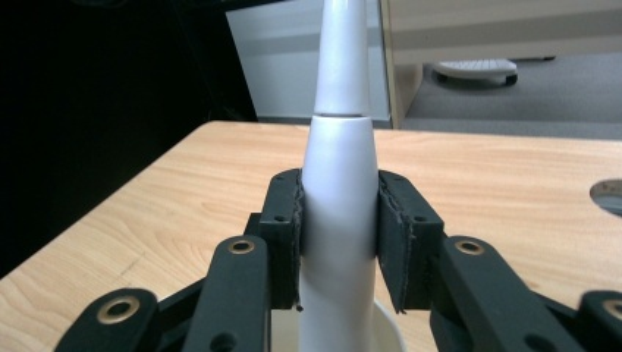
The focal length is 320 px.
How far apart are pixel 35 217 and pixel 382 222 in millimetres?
1263

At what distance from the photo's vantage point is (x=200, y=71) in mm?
1285

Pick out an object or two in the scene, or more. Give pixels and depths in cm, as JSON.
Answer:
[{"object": "white toothbrush", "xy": [338, 191], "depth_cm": 8.9}]

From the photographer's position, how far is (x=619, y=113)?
1254mm

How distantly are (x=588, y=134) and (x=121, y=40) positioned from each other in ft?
5.828

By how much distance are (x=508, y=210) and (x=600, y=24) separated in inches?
44.50

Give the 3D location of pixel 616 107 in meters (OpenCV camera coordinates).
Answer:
(1.251, -0.281, 1.290)

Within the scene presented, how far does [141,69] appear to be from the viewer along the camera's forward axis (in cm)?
121.4

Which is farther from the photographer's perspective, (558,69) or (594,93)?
(558,69)

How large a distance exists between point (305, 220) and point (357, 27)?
0.057 meters

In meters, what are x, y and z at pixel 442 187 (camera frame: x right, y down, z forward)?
(0.127, 0.010, 0.305)

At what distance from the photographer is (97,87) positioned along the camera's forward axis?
109.3 centimetres

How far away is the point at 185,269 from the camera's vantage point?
0.972 ft

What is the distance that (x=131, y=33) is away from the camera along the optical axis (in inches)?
45.89

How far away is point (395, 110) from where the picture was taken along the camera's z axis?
1.462 meters

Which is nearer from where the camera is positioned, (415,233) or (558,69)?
(415,233)

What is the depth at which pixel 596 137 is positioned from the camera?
3.872 feet

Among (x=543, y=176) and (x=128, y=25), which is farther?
(x=128, y=25)
